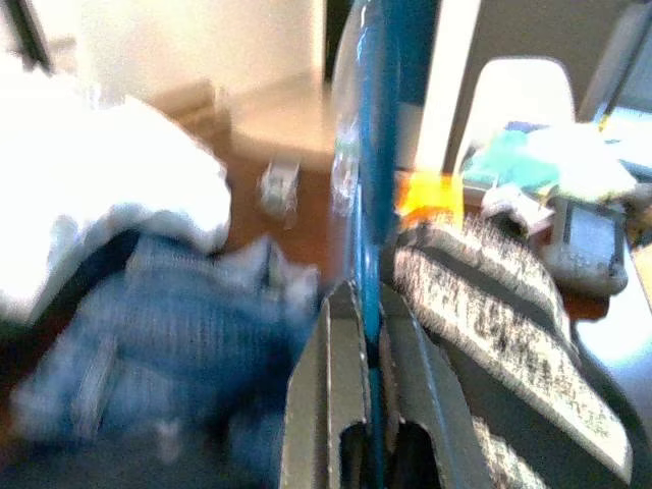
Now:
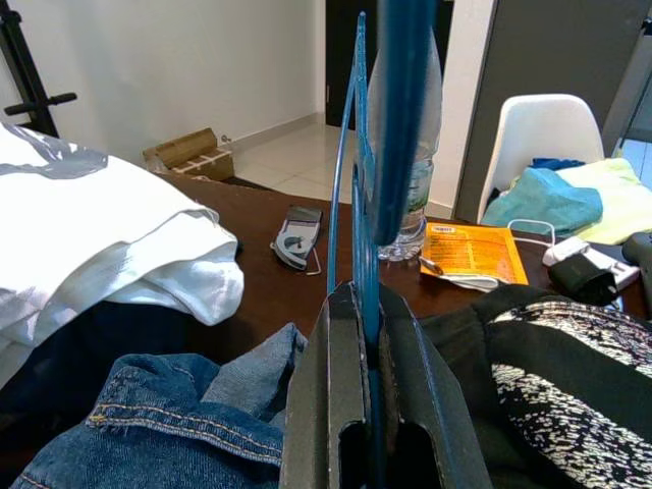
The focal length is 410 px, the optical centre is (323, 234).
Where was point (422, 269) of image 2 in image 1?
hidden
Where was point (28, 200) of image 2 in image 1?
[74, 144]
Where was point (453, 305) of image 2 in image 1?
hidden
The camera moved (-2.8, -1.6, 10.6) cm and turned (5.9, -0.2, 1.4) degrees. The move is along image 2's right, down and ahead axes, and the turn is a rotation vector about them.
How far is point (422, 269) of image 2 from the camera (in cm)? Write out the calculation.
Match in image 1: hidden, so can't triangulate
Depth ~ 47.3 cm
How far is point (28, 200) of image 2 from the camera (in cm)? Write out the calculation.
Match in image 1: (74, 144)
Lens distortion: small
Corrected for the turn = (74, 144) rotated by (-5.9, 0.2, -1.4) degrees = (78, 193)
Disparity in x = 78 - 28 = 50 px
Pixels from centre = 78 - 323 = -245 px
Depth = (focal length * move right - pixels from centre * move ahead) / disparity = (410 * (-2.8) - (-245) * 10.6) / 50 = (-1148 - (-2597)) / 50 = 1449 / 50 = 29.0 cm
